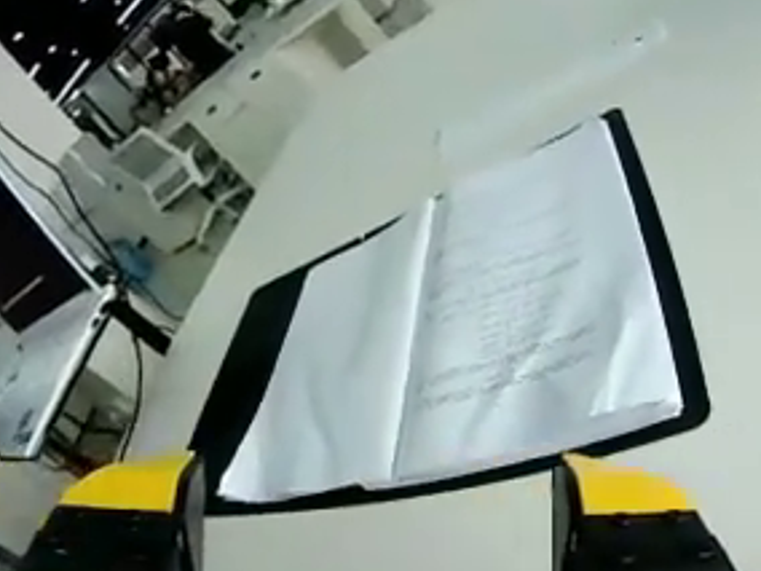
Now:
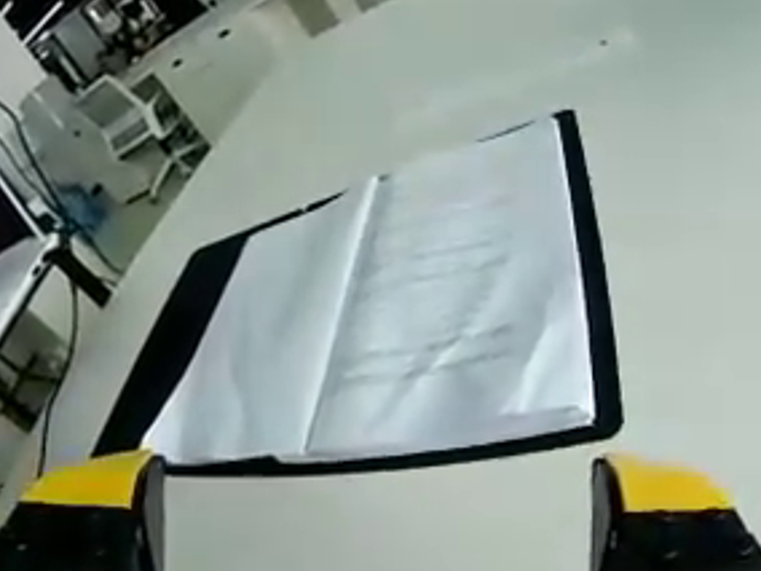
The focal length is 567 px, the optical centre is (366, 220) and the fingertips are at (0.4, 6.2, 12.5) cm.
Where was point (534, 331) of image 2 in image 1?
[614, 329]
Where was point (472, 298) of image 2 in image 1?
[547, 305]
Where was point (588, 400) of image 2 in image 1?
[674, 392]
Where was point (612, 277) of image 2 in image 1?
[681, 269]
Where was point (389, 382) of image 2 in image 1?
[473, 397]
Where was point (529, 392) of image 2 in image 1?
[615, 391]
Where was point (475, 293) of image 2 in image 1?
[549, 300]
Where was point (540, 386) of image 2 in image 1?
[626, 383]
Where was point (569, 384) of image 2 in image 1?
[654, 379]
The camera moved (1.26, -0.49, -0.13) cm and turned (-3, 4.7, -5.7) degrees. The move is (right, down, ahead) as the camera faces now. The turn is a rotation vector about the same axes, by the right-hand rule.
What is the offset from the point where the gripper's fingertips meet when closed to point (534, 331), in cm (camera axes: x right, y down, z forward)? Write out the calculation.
Match in image 1: (614, 329)
Lens distortion: too large to triangulate
Depth by eye ~ 31.6 cm
Right of the camera ~ 9.8 cm
Down from the camera ~ 6.5 cm
From the fingertips = (right, down, depth) - fingertips = (9.8, 6.5, 31.6) - (0.4, 6.2, 12.5) = (9.4, 0.3, 19.1) cm
Would the fingertips close on that exact spot? no
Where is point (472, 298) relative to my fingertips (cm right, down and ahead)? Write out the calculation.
Match in image 1: (547, 305)
Lens distortion: too large to triangulate
Depth by eye ~ 36.8 cm
Right of the camera ~ 7.1 cm
Down from the camera ~ 5.2 cm
From the fingertips = (right, down, depth) - fingertips = (7.1, 5.2, 36.8) - (0.4, 6.2, 12.5) = (6.7, -1.0, 24.3) cm
Would the fingertips close on that exact spot? no
